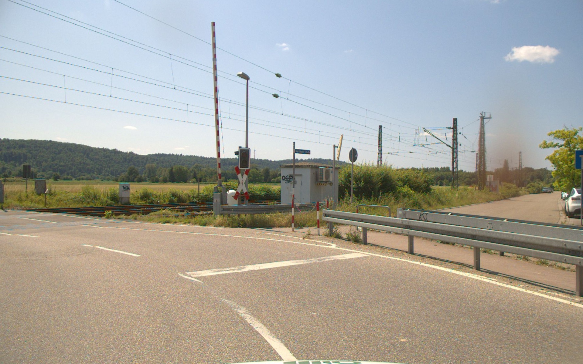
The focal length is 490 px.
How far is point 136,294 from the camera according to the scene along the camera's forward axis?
6.70m

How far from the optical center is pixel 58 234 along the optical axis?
15.2m

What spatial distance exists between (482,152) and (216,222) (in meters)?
58.3

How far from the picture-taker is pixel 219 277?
796cm

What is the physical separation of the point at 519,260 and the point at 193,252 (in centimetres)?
674

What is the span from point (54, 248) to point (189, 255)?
3.78 meters

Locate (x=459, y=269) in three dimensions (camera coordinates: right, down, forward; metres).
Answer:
(2.79, 1.48, 8.39)

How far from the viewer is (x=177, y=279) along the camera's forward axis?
7.69 m

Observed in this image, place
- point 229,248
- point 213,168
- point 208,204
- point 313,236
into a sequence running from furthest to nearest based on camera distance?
point 208,204 → point 213,168 → point 313,236 → point 229,248

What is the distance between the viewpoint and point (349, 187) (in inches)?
1045

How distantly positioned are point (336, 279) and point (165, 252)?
4727 millimetres

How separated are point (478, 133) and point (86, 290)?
6878cm

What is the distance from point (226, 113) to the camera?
63.4 feet

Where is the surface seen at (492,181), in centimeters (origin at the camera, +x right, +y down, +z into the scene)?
(2816, 29, 7053)

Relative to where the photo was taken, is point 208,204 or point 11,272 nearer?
point 11,272

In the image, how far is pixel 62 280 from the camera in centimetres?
782

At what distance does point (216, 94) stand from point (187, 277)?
39.7ft

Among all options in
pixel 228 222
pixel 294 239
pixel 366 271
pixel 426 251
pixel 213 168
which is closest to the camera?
pixel 366 271

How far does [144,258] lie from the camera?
10041mm

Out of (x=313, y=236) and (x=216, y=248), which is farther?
(x=313, y=236)

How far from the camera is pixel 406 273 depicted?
8.16 metres

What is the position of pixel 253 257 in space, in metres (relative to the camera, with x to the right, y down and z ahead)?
(-0.89, 1.52, 10.03)

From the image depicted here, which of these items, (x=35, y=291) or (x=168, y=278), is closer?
(x=35, y=291)
